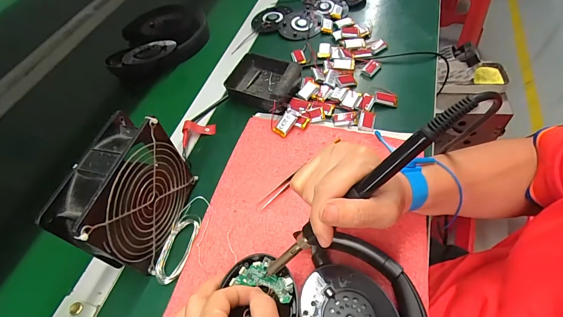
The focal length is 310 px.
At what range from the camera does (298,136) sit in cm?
39.8

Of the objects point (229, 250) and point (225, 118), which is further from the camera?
point (225, 118)

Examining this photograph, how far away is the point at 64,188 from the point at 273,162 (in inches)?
8.26

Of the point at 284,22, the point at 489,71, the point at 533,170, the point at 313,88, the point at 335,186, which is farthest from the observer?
the point at 489,71

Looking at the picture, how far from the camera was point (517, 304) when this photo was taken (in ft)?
0.810

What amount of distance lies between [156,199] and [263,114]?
0.194 m

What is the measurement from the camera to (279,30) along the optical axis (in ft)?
1.820

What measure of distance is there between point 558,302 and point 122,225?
1.116ft

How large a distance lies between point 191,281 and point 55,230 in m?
0.126

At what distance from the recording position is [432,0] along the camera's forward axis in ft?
1.866

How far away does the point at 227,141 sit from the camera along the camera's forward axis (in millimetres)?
421

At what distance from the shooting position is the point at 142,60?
499 mm

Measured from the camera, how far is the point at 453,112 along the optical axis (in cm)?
19.2

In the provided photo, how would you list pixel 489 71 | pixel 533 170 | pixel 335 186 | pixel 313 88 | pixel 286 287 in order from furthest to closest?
pixel 489 71 → pixel 313 88 → pixel 533 170 → pixel 286 287 → pixel 335 186

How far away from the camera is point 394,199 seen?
0.739 feet

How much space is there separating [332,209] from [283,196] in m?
0.144

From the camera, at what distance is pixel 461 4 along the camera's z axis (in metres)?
1.501

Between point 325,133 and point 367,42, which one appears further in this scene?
point 367,42

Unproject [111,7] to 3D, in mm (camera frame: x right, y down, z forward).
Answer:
(-379, -335, 683)

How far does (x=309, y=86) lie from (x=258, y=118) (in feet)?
0.288

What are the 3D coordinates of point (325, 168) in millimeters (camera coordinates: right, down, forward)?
(35, 8, 244)

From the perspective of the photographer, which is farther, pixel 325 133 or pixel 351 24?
pixel 351 24

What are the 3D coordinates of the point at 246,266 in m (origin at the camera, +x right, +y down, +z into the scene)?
(-0.033, 0.101, 0.289)
